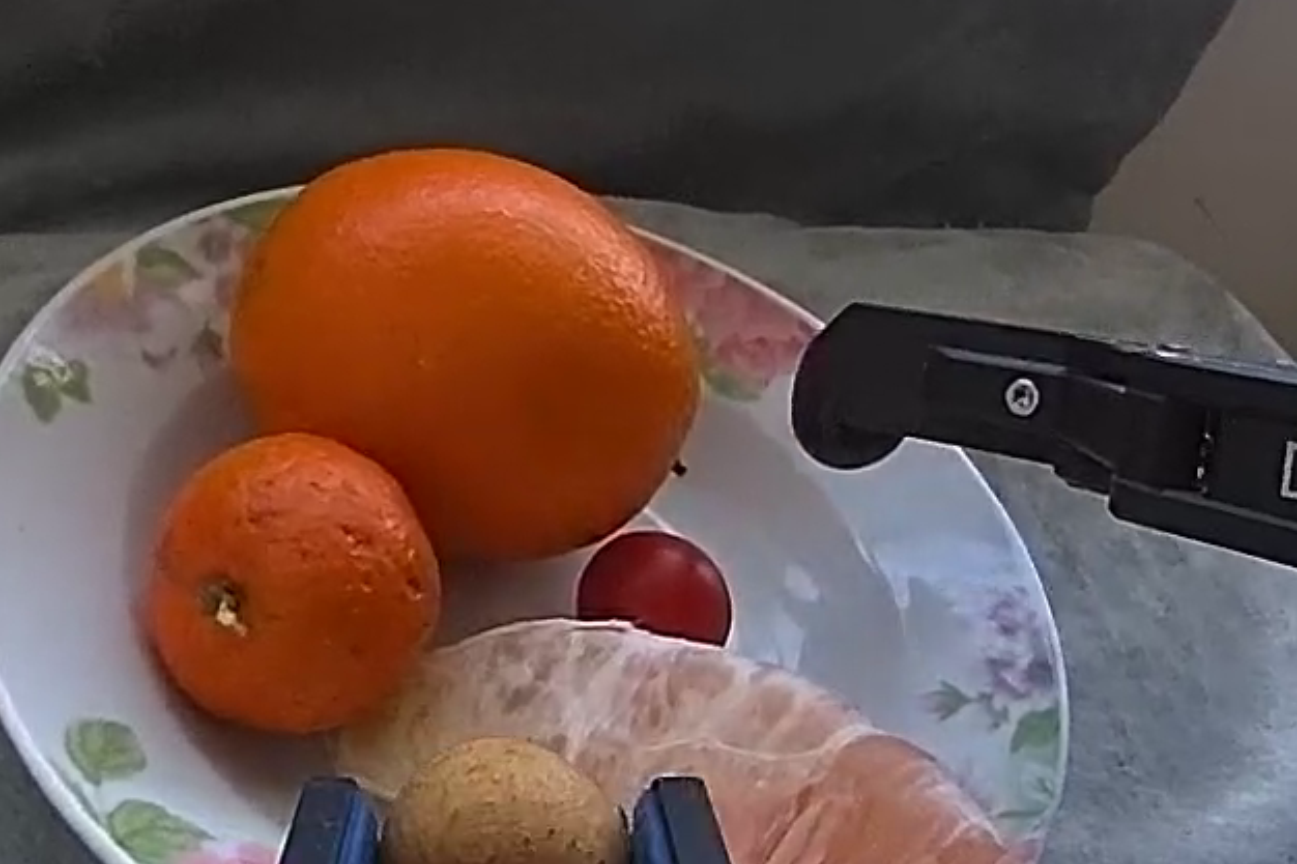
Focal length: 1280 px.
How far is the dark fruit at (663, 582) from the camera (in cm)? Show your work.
True size ≈ 2.4 cm
Endpoints: (588, 567), (729, 597)
Size in the image = sqrt((729 - 588)^2 + (597 - 567)^2) = 144 px
Depth = focal length * true size / size in the image = 1280 * 2.4 / 144 = 21.3 cm
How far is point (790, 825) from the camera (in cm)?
15.8
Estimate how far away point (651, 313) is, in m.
0.194
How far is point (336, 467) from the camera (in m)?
0.170
